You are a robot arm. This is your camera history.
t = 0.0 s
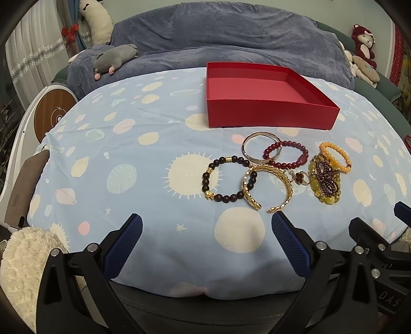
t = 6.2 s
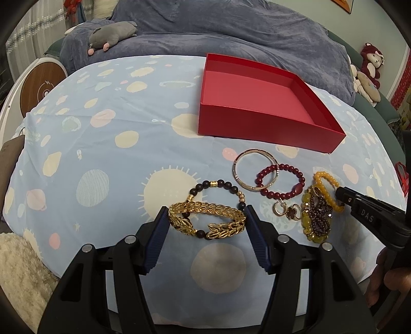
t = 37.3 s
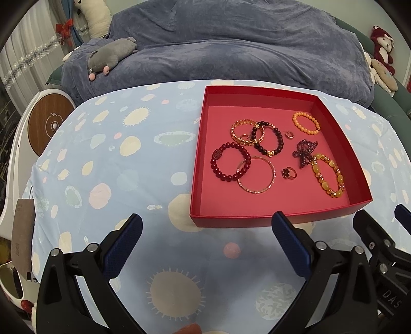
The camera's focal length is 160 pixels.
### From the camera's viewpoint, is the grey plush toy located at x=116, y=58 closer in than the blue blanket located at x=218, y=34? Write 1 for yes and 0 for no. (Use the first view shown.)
1

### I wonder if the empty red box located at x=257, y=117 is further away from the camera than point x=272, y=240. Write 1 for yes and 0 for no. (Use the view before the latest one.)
1

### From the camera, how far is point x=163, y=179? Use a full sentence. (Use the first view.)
Along the camera's viewing axis, point x=163, y=179 is 19 cm out.

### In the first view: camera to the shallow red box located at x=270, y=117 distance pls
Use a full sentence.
The shallow red box located at x=270, y=117 is at a depth of 22 cm.

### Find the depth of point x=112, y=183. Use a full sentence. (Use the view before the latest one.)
As far as I can tell, point x=112, y=183 is 15 cm from the camera.

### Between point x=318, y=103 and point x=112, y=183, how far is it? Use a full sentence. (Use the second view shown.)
The segment joining point x=112, y=183 and point x=318, y=103 has a length of 38 cm.

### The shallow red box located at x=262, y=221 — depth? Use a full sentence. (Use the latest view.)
The depth of the shallow red box located at x=262, y=221 is 15 cm.

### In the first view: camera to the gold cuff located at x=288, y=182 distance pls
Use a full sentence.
The z-distance from the camera to the gold cuff located at x=288, y=182 is 17 cm.

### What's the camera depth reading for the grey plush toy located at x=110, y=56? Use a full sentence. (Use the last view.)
The distance between the lens and the grey plush toy located at x=110, y=56 is 69 cm.

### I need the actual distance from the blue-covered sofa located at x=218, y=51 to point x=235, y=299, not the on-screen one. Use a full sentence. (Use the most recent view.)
The straight-line distance between the blue-covered sofa located at x=218, y=51 and point x=235, y=299 is 94 cm.

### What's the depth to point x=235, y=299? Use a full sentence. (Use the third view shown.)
The camera sees point x=235, y=299 at a depth of 13 cm.

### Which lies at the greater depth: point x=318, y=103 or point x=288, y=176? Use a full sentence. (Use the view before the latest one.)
Between point x=318, y=103 and point x=288, y=176, the object deeper in the scene is point x=318, y=103.

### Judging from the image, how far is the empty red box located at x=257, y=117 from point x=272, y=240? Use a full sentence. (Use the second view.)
A string stretched from the empty red box located at x=257, y=117 to point x=272, y=240 would measure 15 cm.

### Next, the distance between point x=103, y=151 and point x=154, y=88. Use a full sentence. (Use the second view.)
The real-world distance between point x=103, y=151 and point x=154, y=88 is approximately 17 cm.

